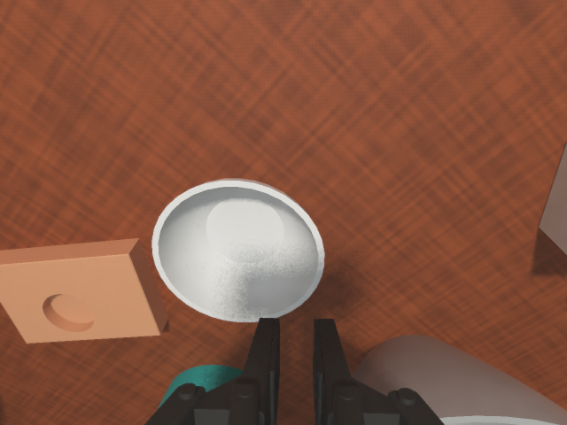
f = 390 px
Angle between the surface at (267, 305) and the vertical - 19 deg
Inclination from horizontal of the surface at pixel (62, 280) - 0 deg
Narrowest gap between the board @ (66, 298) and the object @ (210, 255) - 0.9 inches
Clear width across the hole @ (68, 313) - 1.2 inches
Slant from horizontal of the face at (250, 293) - 57 deg
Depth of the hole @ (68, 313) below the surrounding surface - 0.3 inches
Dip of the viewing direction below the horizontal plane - 61 deg
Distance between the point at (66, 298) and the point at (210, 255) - 3.7 inches
